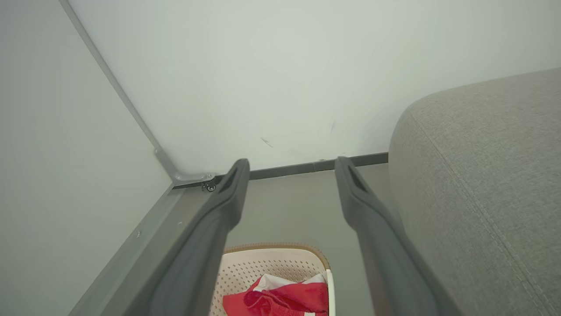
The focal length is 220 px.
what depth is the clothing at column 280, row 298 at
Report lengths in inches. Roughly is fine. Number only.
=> 17
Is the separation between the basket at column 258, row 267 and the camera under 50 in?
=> Yes
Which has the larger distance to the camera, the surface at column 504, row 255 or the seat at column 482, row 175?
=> seat at column 482, row 175
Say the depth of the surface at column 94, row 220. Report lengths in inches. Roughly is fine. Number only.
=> 27
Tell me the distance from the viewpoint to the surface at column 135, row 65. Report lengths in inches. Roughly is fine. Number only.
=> 30
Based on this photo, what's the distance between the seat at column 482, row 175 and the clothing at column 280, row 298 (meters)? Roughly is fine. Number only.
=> 0.40
